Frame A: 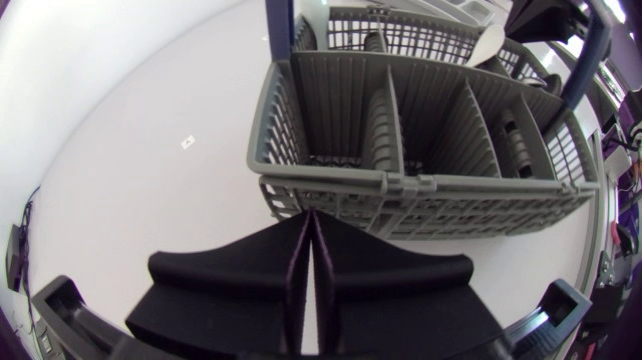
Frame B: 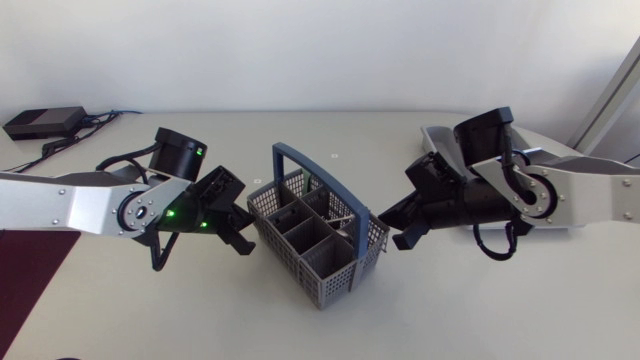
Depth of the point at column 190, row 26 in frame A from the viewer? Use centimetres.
It's roughly 44.9 cm from the lens.

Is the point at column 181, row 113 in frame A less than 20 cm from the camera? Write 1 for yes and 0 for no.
0

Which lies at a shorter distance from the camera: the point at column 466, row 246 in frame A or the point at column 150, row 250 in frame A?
The nearer one is the point at column 466, row 246 in frame A.

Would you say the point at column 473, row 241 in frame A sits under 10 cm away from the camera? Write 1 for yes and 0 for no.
0

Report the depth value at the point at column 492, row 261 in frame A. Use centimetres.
Estimated at 14.6 cm.

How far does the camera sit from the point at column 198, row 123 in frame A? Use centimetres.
It's roughly 26.3 cm from the lens.

